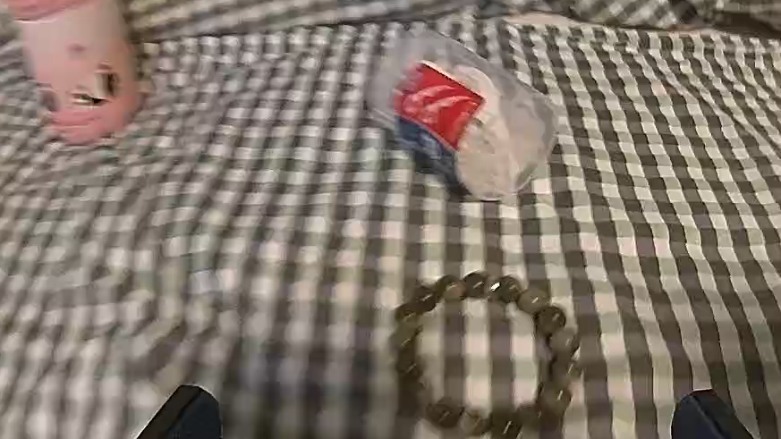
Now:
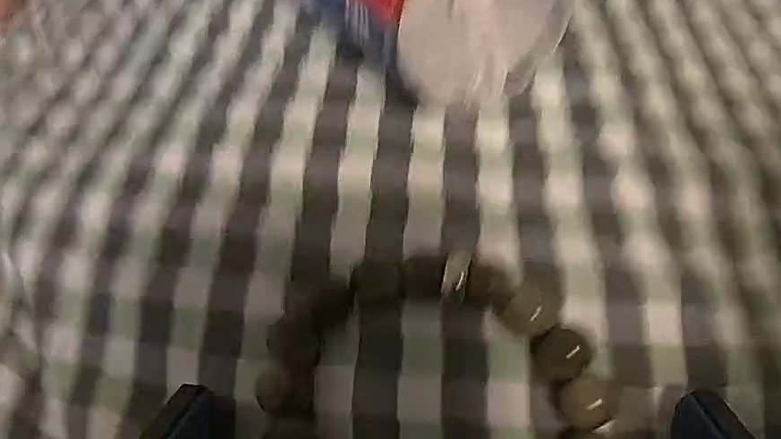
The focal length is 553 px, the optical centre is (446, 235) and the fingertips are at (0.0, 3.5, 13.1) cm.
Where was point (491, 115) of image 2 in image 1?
[508, 203]
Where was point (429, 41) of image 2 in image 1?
[473, 161]
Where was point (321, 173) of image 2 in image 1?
[412, 234]
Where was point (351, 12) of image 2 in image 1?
[424, 142]
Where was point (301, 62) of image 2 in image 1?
[391, 168]
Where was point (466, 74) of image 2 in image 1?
[494, 178]
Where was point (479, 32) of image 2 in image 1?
[500, 154]
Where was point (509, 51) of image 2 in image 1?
[518, 163]
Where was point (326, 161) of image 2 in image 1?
[415, 227]
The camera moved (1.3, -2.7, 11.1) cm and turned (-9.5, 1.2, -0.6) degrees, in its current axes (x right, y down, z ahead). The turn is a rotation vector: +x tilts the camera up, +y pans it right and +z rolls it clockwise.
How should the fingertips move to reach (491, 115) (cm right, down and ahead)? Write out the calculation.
In image 1: (508, 203)
Lens distortion: small
With the camera's turn undone = (508, 203) rotated by (9.5, -1.2, 0.6) degrees = (498, 110)
Disparity in x = 498 − 491 = 7 px, too small to triangulate
Depth by eye ≈ 15.9 cm
Right of the camera = (x − centre x) × depth / focal length = (491 − 446) × 15.9 / 553 = 1.3 cm
Down from the camera = (y − centre y) × depth / focal length = (115 − 235) × 15.9 / 553 = -3.5 cm
From the fingertips = (right, down, depth) − fingertips = (1.3, -3.5, 15.9) − (0.0, 3.5, 13.1) = (1.3, -7.0, 2.8) cm
Between the fingers? no
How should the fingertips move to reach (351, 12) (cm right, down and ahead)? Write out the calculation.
In image 1: (424, 142)
Lens distortion: too large to triangulate
Depth by eye ≈ 14.6 cm
Right of the camera ≈ -2.7 cm
Down from the camera ≈ -6.3 cm
From the fingertips = (right, down, depth) − fingertips = (-2.7, -6.3, 14.6) − (0.0, 3.5, 13.1) = (-2.7, -9.8, 1.5) cm
Between the fingers? no
